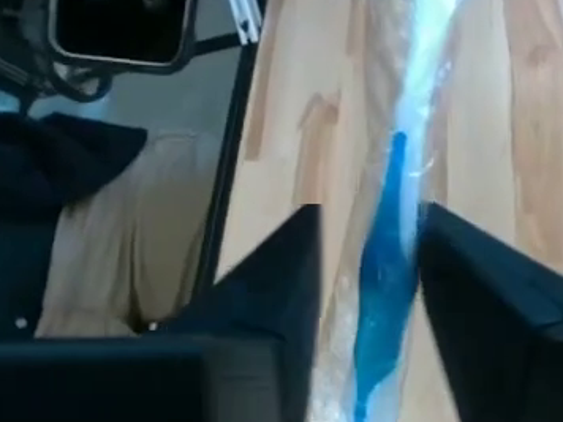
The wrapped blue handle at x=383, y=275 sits 1.7cm from the gripper's fingertips.
